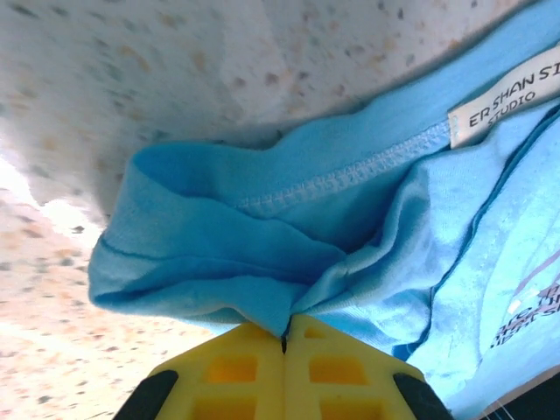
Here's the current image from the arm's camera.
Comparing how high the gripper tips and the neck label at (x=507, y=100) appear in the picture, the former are lower.
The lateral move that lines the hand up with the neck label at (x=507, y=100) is 6 centimeters to the right.
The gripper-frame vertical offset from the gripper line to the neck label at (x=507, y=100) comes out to 6 centimeters up.
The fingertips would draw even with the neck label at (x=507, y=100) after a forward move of 4 centimeters.
